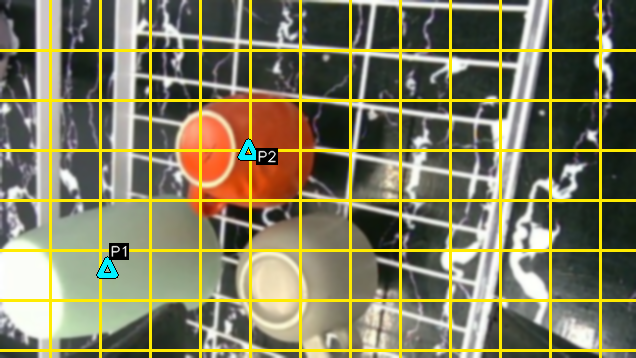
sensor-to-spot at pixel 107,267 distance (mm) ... 269
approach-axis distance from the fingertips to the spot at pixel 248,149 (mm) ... 123
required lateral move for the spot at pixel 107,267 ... left
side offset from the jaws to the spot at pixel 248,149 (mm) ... left: 43
